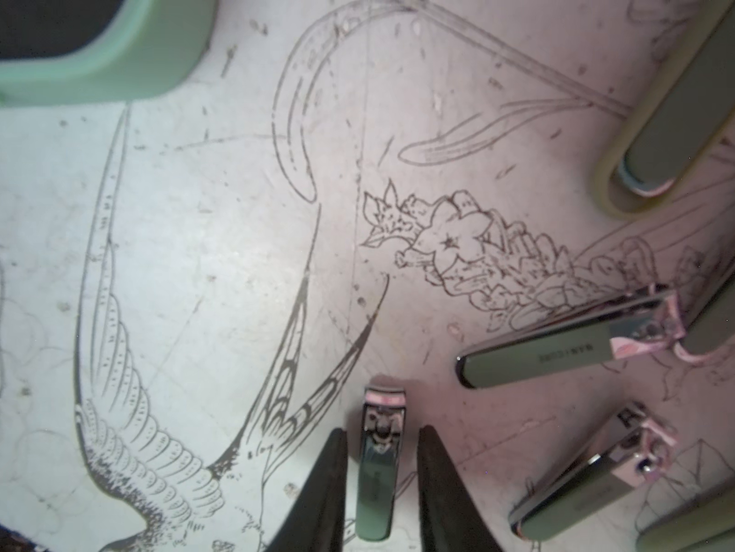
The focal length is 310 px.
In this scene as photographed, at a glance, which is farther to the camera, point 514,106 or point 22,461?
point 22,461

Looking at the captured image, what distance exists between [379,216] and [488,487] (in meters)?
0.090

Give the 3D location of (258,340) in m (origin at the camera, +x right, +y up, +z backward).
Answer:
(-0.033, -0.018, -0.095)

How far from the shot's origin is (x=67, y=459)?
0.112 m

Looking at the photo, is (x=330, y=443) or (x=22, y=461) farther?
(x=22, y=461)

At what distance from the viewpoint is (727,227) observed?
0.249ft

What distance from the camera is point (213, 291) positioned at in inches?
3.65

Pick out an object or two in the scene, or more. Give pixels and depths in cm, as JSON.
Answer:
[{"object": "table", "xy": [187, 238], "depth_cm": 8.9}]

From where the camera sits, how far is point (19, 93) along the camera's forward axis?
0.073 m

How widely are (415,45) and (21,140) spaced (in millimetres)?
106

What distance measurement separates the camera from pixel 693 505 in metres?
0.097

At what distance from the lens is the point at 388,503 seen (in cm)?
9.9

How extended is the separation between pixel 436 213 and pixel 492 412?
0.060 m

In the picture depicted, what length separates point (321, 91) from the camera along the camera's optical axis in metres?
0.077

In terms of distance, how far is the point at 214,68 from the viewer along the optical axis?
78 millimetres

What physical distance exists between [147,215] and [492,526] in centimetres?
14.2

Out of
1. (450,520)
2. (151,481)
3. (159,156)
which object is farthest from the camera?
(151,481)

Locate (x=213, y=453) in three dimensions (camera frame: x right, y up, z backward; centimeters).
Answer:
(-5.1, -5.5, -10.7)
